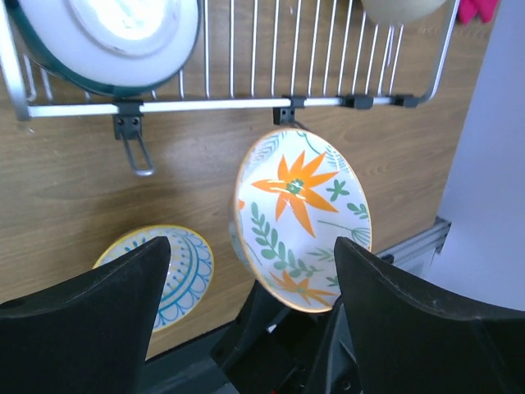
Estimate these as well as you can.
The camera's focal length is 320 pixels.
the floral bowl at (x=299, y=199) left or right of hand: right
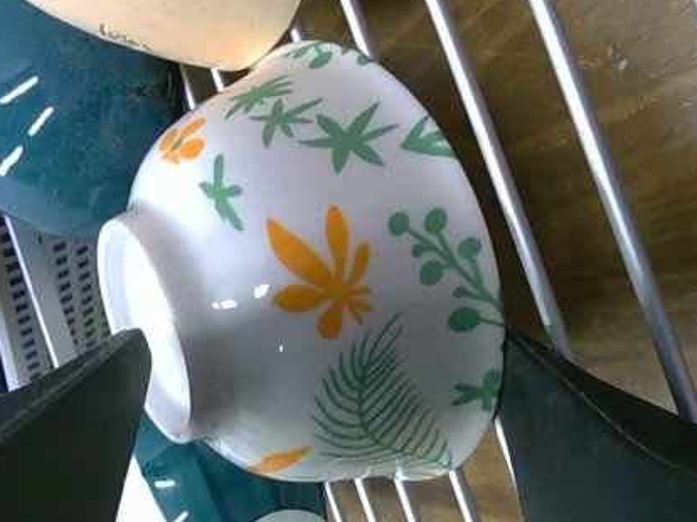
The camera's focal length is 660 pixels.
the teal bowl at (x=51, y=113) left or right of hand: left
